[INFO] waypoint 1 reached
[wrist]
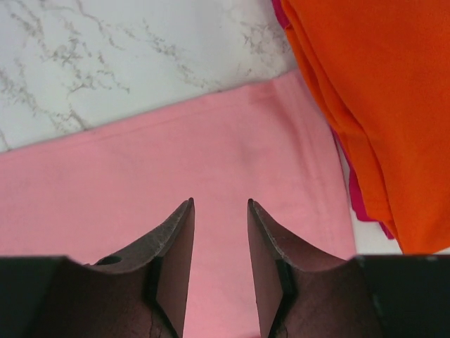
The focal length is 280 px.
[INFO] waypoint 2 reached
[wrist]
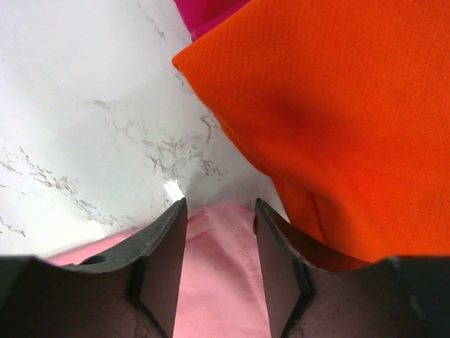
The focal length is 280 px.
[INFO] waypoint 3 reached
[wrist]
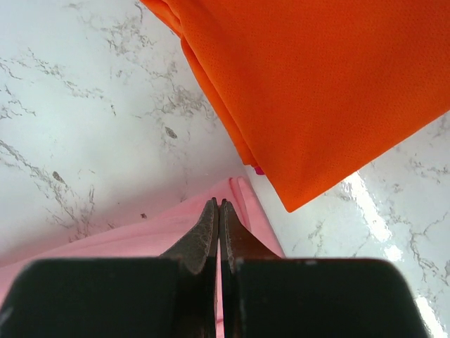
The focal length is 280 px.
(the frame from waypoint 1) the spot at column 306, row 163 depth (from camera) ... 0.22 metres.
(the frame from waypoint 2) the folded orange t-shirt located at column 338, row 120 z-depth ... 0.08 metres.
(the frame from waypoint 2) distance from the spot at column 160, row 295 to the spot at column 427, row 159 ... 0.10 metres.
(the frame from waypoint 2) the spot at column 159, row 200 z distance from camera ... 0.16 metres.
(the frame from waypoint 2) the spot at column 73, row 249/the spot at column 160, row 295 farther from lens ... The spot at column 73, row 249.
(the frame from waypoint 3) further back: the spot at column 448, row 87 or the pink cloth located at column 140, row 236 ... The pink cloth located at column 140, row 236.
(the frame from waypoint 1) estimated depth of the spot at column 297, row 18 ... 0.16 metres.
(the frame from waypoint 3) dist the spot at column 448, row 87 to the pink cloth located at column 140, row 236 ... 0.24 metres.
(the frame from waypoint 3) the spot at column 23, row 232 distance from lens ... 0.29 metres.
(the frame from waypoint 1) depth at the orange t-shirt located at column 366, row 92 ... 0.15 metres.
